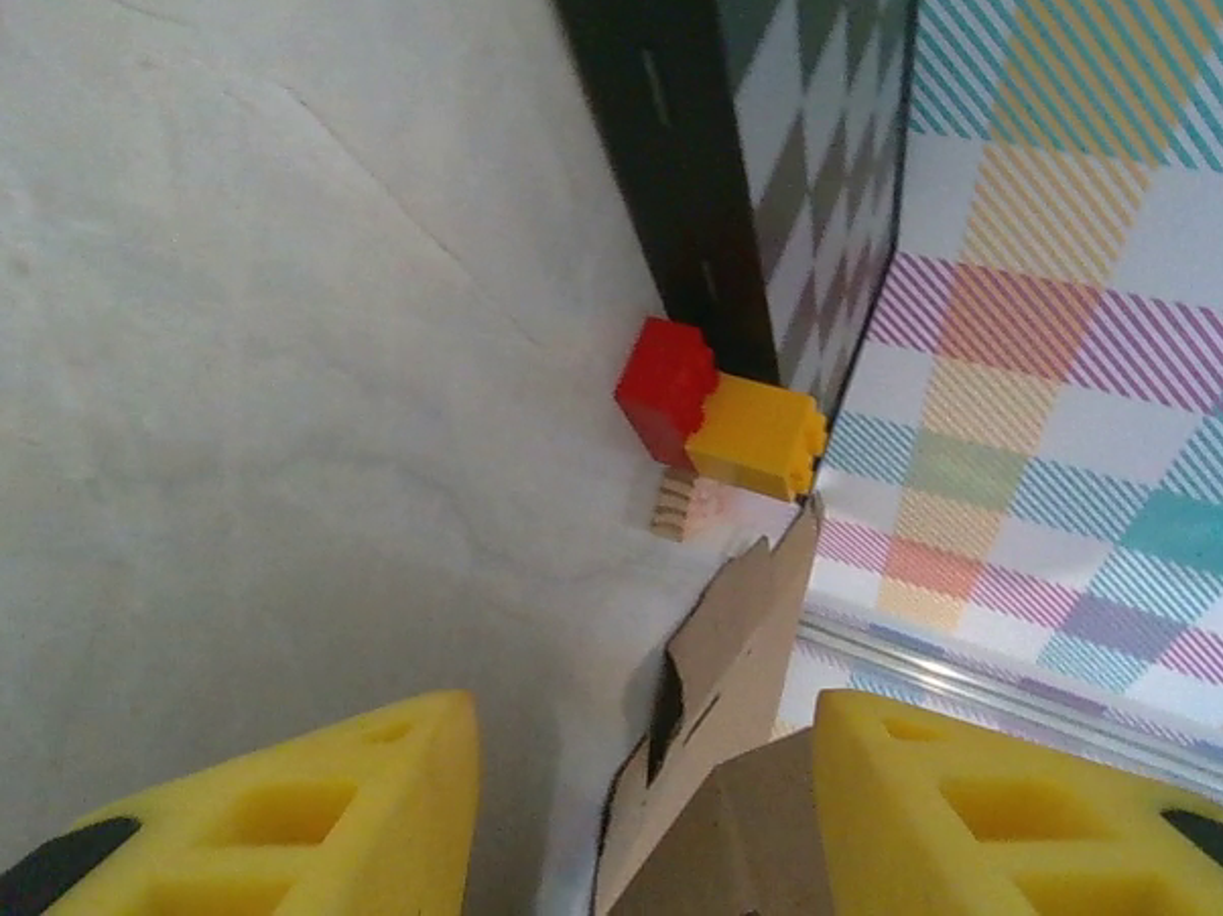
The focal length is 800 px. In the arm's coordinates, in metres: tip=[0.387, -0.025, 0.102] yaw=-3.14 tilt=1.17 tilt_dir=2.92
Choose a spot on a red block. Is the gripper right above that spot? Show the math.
Red block: at (667, 388)
Where the gripper would land: (139, 535)
Gap right in the picture ≈ 0.156 m
Gap up in the picture ≈ -0.065 m (as if seen from straight overhead; perspective puts the point's pixel above the landing spot)
Picture right, in the arm's axes = (cos(yaw), sin(yaw)) = (cos(-3.14), sin(-3.14)) = (-1.000, -0.002)
Picture up, in the arm's axes = (-sin(yaw), cos(yaw)) = (0.002, -1.000)
Move = gap right * picture right + gap up * picture up = 0.156 * (-1.000, -0.002) + (-0.065) * (0.002, -1.000) = (-0.156, 0.065) m
New position = tip + move = (0.387, -0.025) + (-0.156, 0.065) = (0.231, 0.040) m
Length of the move = sqrt((-0.156)^2 + 0.065^2) = 0.169 m
Lined up (within 0.02 m)? 0.169 >= 0.02, so no
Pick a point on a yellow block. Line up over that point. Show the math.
Yellow block: at (758, 439)
Where the gripper would land: (139, 535)
Gap right in the picture ≈ 0.173 m
Gap up in the picture ≈ -0.090 m (as if seen from straight overhead; perspective puts the point's pixel above the landing spot)
Picture right, in the arm's axes = (cos(yaw), sin(yaw)) = (cos(-3.14), sin(-3.14)) = (-1.000, -0.002)
Picture up, in the arm's axes = (-sin(yaw), cos(yaw)) = (0.002, -1.000)
Move = gap right * picture right + gap up * picture up = 0.173 * (-1.000, -0.002) + (-0.090) * (0.002, -1.000) = (-0.173, 0.090) m
New position = tip + move = (0.387, -0.025) + (-0.173, 0.090) = (0.214, 0.065) m
Length of the move = sqrt((-0.173)^2 + 0.090^2) = 0.195 m
Lined up before the move (within 0.02 m)? 0.195 >= 0.02, so no
